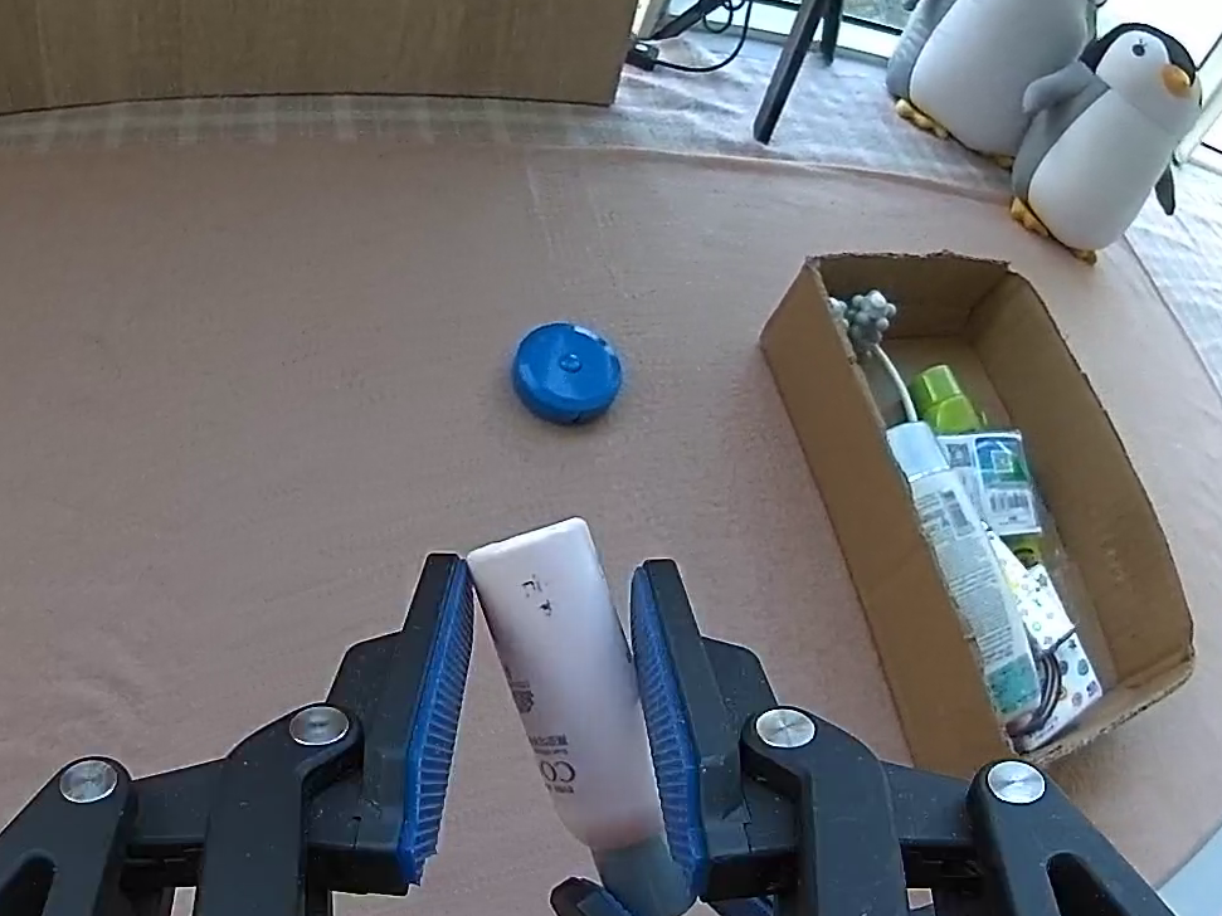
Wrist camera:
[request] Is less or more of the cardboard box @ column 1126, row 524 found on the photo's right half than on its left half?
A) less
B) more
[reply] B
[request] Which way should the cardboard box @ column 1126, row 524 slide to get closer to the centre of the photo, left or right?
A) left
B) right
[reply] A
